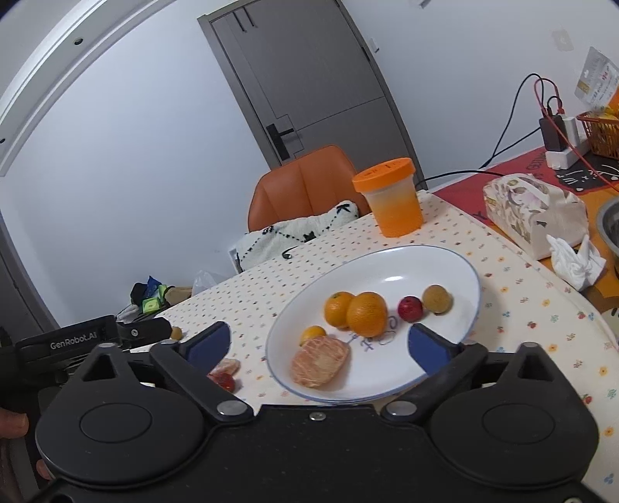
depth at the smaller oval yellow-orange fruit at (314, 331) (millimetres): 279
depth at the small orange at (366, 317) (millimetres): 247
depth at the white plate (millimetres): 228
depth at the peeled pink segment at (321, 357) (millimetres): 237
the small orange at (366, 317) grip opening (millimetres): 37
